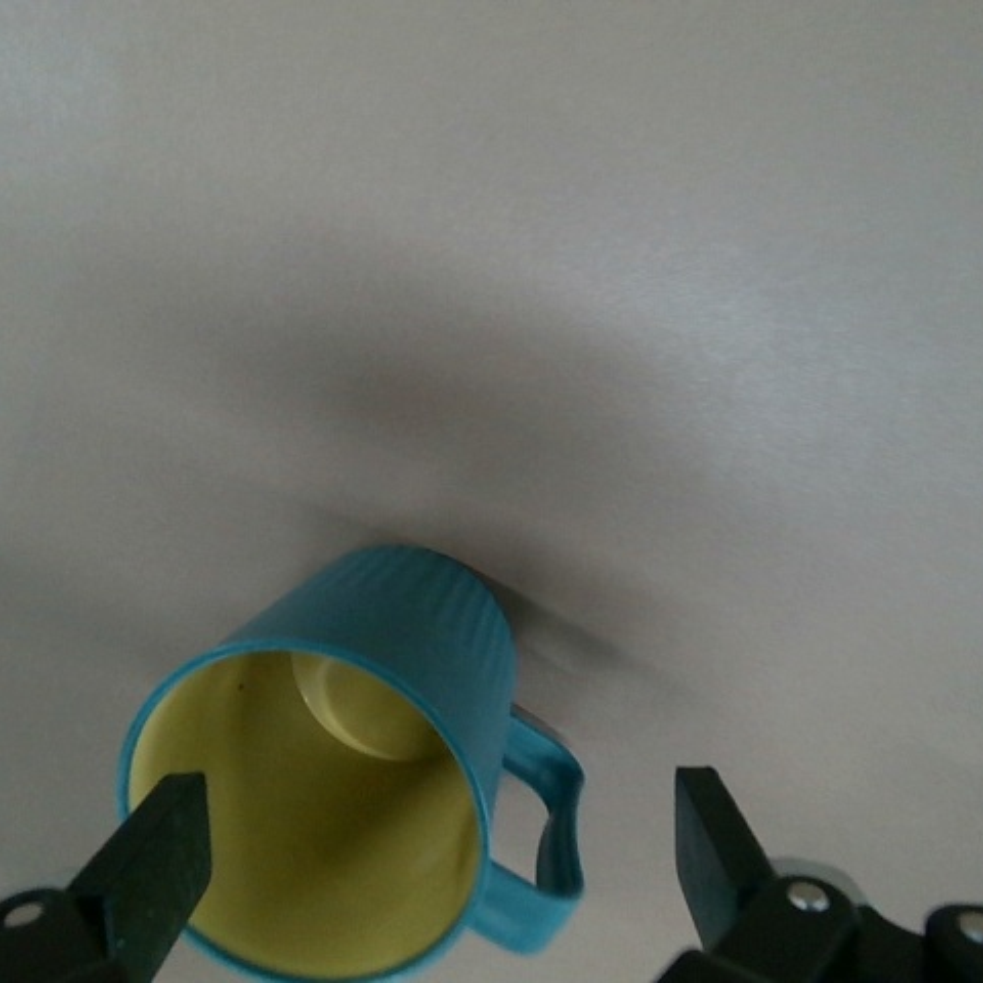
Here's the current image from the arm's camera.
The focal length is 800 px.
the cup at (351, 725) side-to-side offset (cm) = left by 3.5
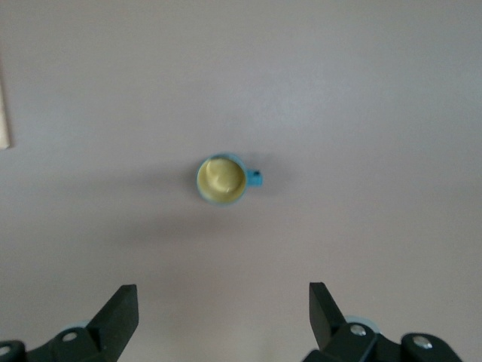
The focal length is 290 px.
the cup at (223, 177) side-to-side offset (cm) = left by 2.2
